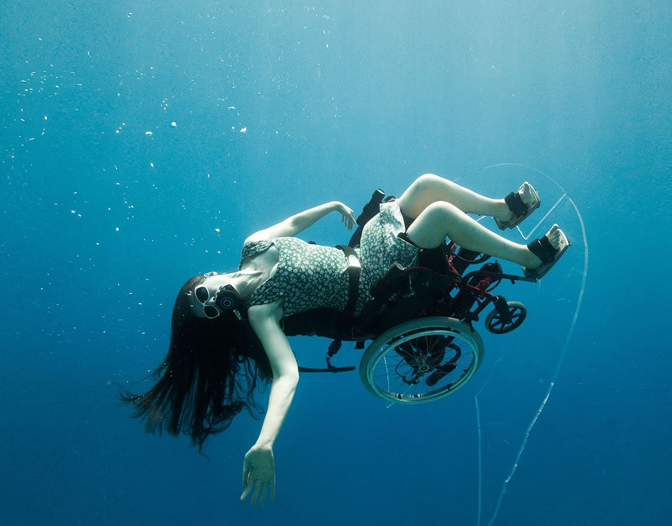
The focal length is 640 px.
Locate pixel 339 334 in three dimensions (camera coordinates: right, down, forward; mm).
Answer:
(21, 336, 2961)

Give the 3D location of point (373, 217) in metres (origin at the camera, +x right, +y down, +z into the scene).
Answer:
(0.18, -0.21, 3.03)

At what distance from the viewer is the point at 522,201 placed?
2.78m

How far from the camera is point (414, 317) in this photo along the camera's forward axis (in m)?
2.80

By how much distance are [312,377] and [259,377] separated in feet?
5.68

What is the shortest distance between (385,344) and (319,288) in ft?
1.27

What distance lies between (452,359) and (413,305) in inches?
19.3

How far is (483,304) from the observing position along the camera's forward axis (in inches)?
111

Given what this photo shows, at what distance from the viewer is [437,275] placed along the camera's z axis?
2.68m

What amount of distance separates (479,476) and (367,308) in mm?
3053

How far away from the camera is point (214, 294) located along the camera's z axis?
2.77 meters

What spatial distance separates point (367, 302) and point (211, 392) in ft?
2.92

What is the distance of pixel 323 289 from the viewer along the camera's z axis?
2830 mm

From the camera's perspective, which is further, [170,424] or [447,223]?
[170,424]

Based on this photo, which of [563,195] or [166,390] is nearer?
[166,390]

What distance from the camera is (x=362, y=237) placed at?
9.67 ft

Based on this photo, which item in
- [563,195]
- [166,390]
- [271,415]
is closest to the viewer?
[271,415]

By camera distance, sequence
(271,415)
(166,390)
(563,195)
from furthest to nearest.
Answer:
(563,195), (166,390), (271,415)

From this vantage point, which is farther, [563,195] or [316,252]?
[563,195]

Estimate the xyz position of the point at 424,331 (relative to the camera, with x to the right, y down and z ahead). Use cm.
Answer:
(39, 31, 278)

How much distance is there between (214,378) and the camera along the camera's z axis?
3.04 metres

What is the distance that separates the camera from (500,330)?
2.79 m

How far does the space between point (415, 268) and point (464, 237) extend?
245mm
